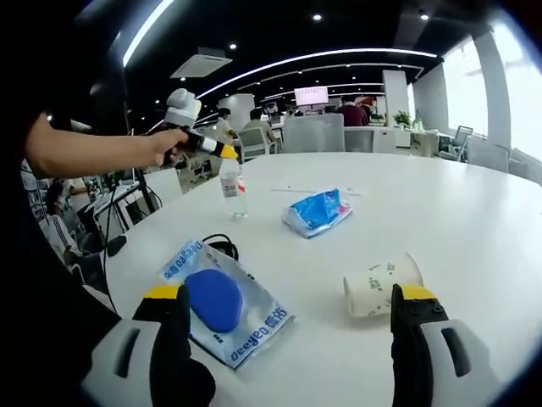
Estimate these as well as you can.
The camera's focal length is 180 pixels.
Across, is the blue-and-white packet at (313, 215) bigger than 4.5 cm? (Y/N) Y.
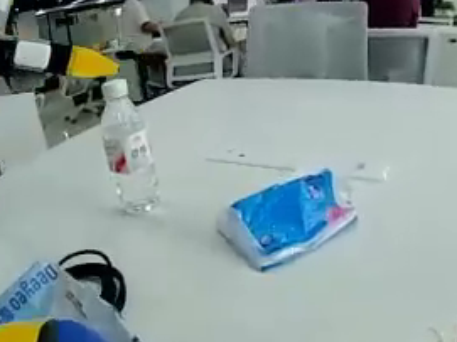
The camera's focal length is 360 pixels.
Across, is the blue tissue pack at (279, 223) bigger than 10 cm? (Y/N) N.
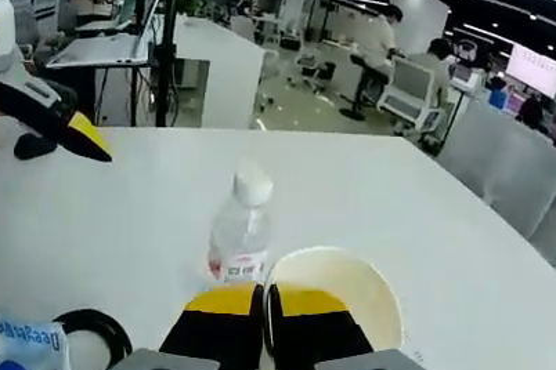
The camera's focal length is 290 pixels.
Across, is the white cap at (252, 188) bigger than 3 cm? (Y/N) Y.
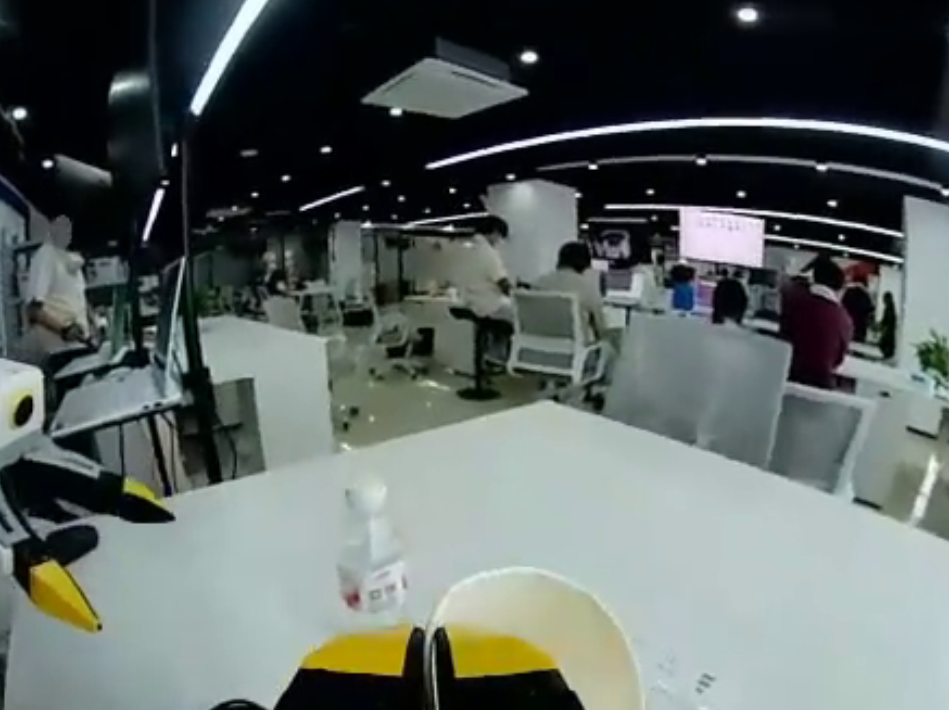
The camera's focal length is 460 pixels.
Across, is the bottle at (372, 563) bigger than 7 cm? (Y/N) N.
